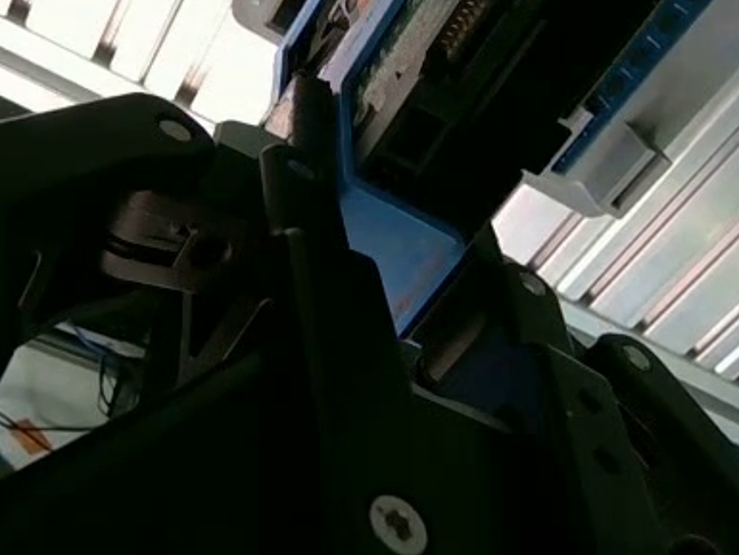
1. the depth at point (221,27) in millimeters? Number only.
320
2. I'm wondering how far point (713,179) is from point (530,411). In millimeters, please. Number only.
326
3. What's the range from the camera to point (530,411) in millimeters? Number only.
97
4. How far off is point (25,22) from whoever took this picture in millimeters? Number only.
313
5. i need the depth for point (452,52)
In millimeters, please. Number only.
116
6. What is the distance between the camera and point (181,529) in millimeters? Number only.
64
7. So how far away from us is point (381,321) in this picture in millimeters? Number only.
89
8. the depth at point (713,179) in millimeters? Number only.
380
